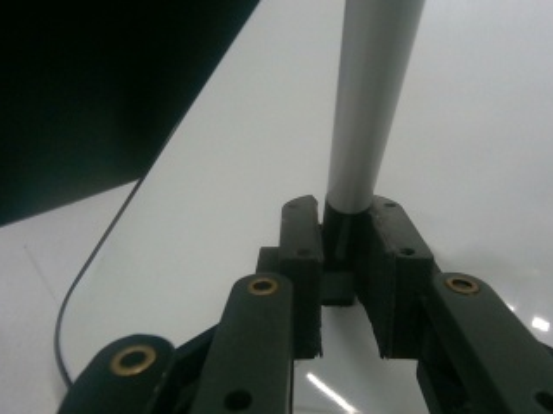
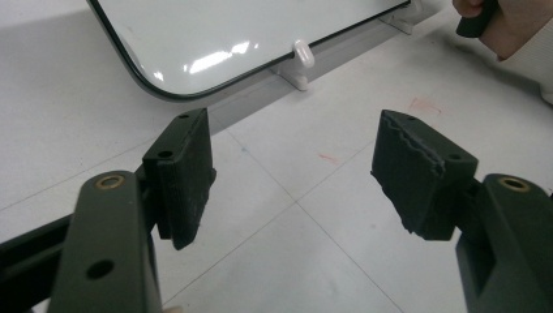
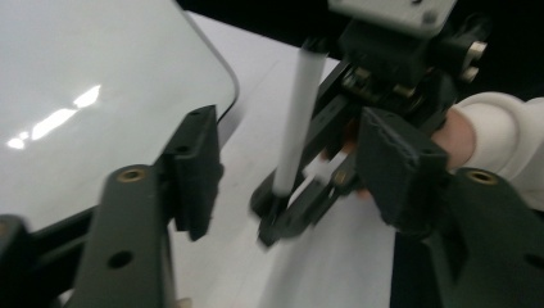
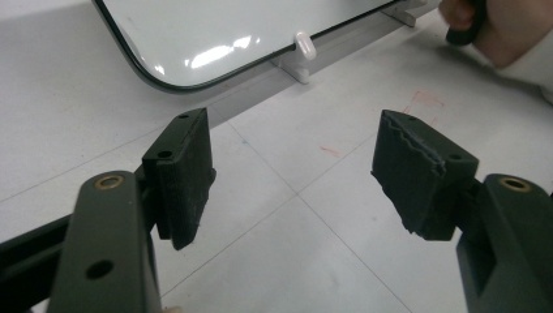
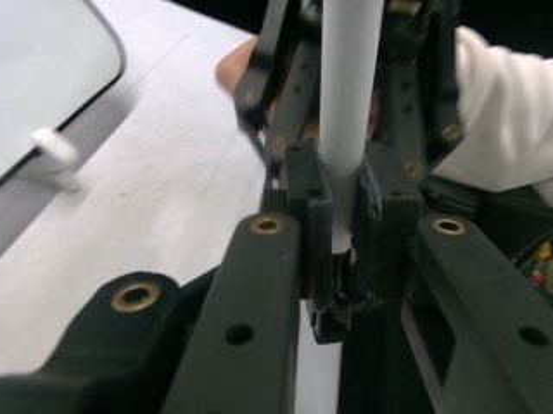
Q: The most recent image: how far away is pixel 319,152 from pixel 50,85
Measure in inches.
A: Straight line: 7.8 in.
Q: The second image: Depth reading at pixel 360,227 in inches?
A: Depth: 6.6 in.
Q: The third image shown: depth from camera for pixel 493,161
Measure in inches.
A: Its depth is about 8.2 in.
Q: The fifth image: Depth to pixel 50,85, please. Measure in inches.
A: It's roughly 9.1 in from the lens.
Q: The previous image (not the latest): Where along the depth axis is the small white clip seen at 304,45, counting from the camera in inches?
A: Maybe 8.2 in.
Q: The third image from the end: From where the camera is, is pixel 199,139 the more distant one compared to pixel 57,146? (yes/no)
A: No
